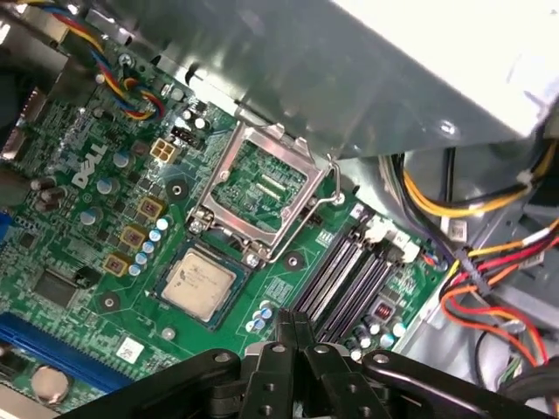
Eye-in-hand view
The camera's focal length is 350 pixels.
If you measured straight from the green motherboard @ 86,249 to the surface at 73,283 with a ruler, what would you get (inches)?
0.8 in
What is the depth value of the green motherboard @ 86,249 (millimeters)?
191 mm
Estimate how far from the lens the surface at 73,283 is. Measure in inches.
7.5 in
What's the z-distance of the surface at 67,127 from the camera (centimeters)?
18.2 cm
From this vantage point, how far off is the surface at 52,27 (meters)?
0.149 m
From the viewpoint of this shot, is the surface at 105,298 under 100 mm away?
No
